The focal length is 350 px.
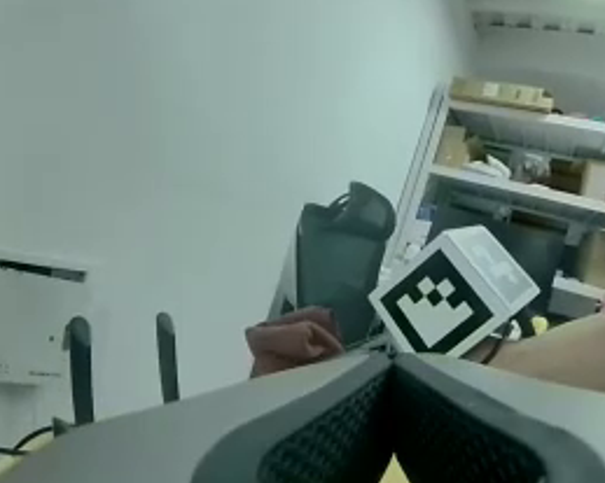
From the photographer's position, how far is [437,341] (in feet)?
0.629

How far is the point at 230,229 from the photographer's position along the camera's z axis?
0.788m

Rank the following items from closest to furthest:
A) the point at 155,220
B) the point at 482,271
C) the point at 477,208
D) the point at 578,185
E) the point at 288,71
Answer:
the point at 482,271 → the point at 155,220 → the point at 288,71 → the point at 578,185 → the point at 477,208

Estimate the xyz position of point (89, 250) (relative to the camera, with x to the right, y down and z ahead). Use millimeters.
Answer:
(-350, 24, 573)

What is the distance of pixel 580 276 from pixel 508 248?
53.1 cm

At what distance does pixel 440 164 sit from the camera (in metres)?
1.840

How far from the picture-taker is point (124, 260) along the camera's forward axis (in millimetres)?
627

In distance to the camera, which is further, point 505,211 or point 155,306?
point 505,211

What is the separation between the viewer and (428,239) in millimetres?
1589

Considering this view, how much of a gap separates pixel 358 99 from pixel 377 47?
244 millimetres

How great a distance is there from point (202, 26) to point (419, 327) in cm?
61.0

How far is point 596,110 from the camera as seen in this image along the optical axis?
1.934 meters

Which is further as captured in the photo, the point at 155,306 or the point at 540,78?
the point at 540,78

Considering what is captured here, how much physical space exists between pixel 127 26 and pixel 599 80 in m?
2.725

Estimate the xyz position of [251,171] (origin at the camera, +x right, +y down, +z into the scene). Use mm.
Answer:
(-115, -151, 775)

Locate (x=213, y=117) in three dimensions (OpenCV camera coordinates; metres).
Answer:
(-0.176, -0.229, 0.655)

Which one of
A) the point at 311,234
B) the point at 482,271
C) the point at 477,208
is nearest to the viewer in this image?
the point at 482,271

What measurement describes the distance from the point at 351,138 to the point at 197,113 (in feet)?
2.819

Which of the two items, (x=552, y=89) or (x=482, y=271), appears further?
(x=552, y=89)

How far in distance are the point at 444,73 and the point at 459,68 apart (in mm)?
265

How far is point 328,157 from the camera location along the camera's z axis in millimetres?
1291

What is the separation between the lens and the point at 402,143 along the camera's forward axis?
1.747 metres

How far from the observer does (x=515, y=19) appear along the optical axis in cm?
198.6
